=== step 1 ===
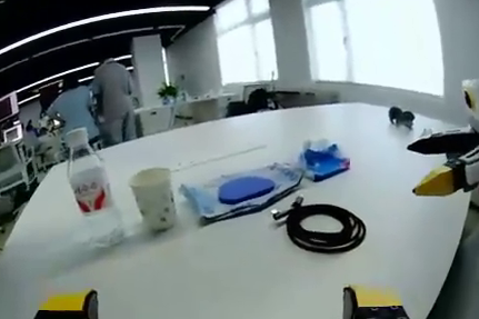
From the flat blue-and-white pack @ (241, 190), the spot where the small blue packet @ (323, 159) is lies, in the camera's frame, 198 millimetres right, 71 millimetres up and 70 millimetres forward.
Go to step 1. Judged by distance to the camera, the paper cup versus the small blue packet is closer.
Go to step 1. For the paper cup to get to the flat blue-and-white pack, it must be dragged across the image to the right.
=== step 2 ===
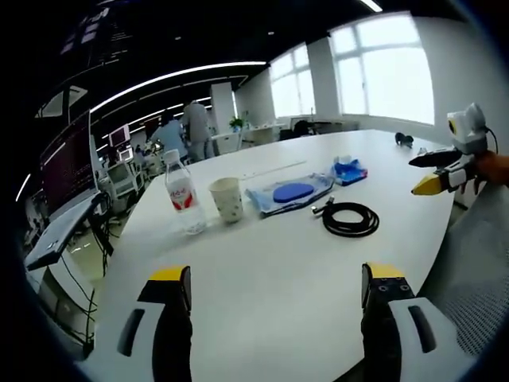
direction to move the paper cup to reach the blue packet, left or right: right
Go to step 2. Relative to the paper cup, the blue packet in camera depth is farther.
